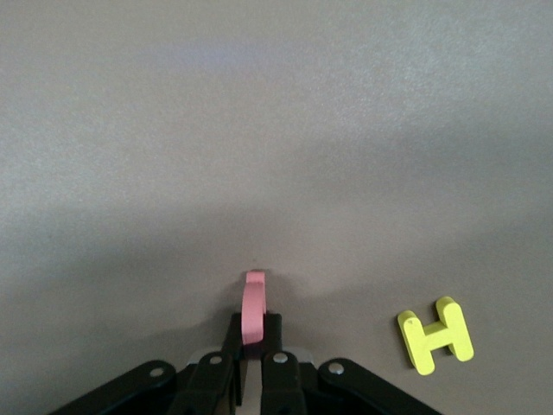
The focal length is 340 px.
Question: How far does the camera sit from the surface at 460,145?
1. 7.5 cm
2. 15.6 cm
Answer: 2. 15.6 cm

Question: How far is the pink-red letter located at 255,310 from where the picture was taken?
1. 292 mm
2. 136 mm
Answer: 2. 136 mm

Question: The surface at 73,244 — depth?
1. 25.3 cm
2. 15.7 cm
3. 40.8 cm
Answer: 2. 15.7 cm

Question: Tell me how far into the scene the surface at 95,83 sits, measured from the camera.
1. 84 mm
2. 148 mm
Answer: 2. 148 mm

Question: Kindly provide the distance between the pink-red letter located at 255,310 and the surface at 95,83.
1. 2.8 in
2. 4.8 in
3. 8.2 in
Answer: 2. 4.8 in

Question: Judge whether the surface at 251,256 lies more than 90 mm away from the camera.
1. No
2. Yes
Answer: 2. Yes

